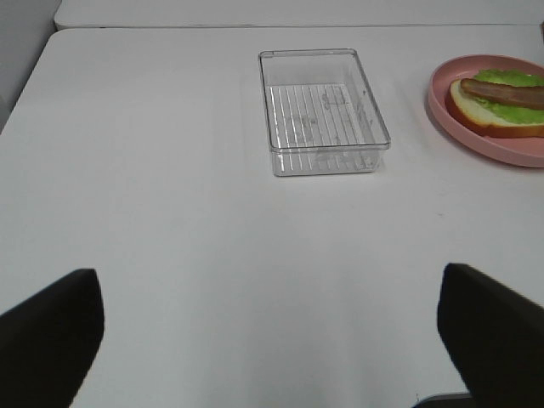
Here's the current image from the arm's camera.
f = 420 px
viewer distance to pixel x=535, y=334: 3 inches.
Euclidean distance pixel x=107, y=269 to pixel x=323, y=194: 9 inches.
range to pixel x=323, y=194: 18 inches.
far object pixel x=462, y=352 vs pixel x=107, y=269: Pixel x=107, y=269.
